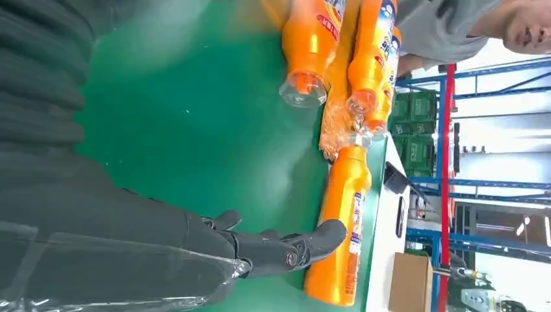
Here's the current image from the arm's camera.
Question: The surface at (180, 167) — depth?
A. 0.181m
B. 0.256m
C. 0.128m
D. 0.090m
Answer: B. 0.256m

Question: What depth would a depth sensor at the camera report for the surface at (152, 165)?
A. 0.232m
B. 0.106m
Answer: A. 0.232m

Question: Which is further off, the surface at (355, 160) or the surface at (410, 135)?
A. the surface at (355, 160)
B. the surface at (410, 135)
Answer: B. the surface at (410, 135)

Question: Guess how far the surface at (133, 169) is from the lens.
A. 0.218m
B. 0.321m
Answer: A. 0.218m

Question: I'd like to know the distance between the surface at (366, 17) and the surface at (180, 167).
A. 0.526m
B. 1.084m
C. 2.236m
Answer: A. 0.526m

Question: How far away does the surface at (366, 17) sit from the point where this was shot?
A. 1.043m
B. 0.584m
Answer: B. 0.584m

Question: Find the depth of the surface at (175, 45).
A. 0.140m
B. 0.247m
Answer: B. 0.247m

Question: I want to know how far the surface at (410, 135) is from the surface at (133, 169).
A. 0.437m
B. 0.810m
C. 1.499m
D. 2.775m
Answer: D. 2.775m

